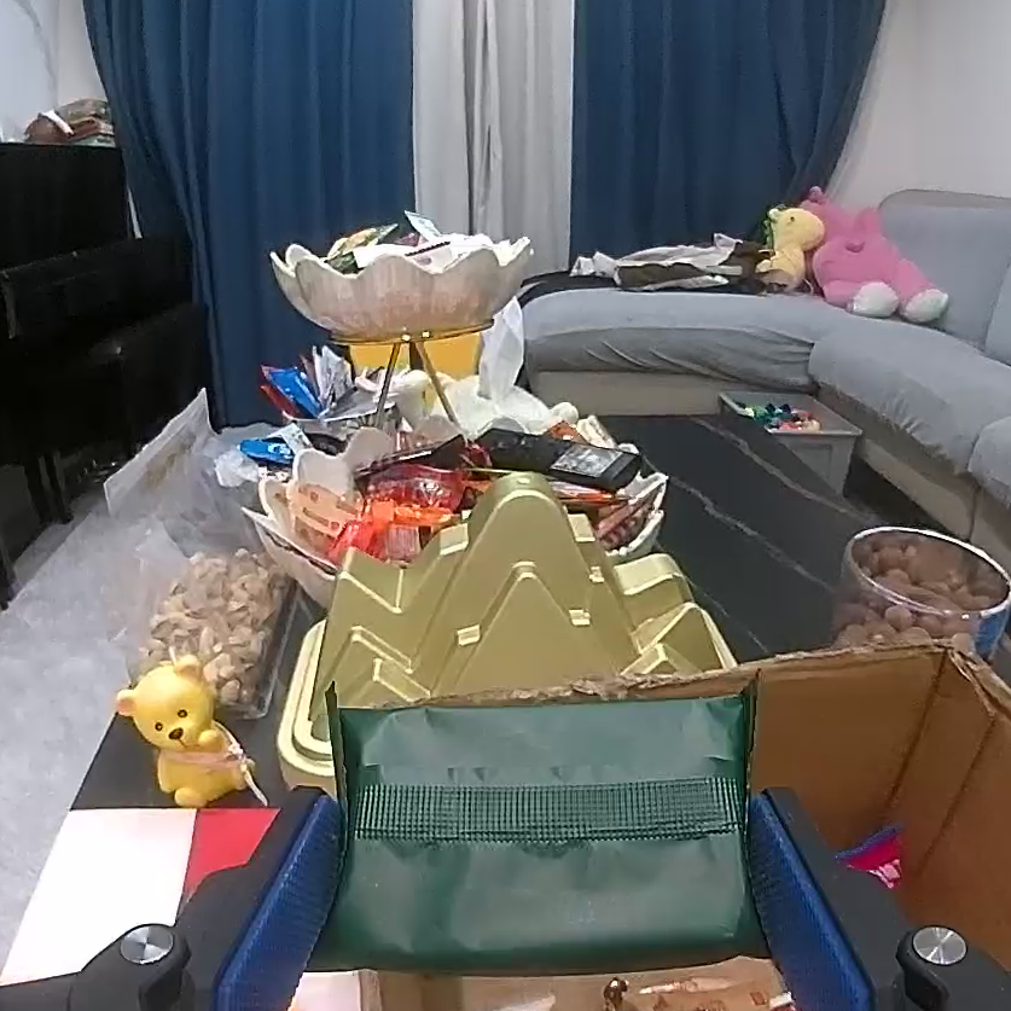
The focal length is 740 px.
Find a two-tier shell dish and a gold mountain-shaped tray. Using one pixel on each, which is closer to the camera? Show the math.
Two-tier shell dish: at (406, 284), depth ≈ 44.7 cm
Gold mountain-shaped tray: at (515, 598), depth ≈ 28.9 cm
Comparison: 28.9 < 44.7
Answer: gold mountain-shaped tray
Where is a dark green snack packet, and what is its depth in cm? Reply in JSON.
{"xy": [539, 828], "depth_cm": 11.4}
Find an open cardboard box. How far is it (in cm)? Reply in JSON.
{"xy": [974, 791], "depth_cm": 26.1}
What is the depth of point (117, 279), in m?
1.655
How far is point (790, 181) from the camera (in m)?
2.315
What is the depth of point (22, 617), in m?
1.360
